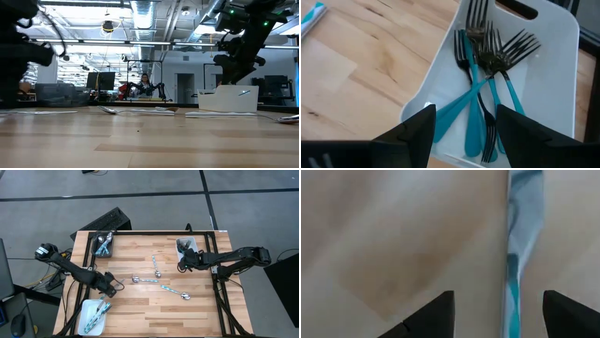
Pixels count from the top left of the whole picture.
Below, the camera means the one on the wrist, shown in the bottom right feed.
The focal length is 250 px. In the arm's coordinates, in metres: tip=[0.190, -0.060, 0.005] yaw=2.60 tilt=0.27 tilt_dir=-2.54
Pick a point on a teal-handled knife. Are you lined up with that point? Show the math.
Teal-handled knife: pixel (523, 249)
Going straight down, the gripper lands at: (493, 294)
Gap right in the image: about 0.015 m
Gap up in the image: about 0.022 m
Image right, in the arm's axes = (cos(yaw), sin(yaw)) = (cos(2.60), sin(2.60)) = (-0.857, 0.516)
Image up, in the arm's axes = (-sin(yaw), cos(yaw)) = (-0.516, -0.857)
Move = gap right * image right + gap up * image up = 0.015 * (-0.857, 0.516) + 0.022 * (-0.516, -0.857) = (-0.024, -0.011) m
Goal = tip + move = (0.190, -0.060) + (-0.024, -0.011) = (0.166, -0.071) m
Length of the move = sqrt((-0.024)^2 + (-0.011)^2) = 0.026 m
Lined up (within 0.02 m)? 0.026 >= 0.02, so no
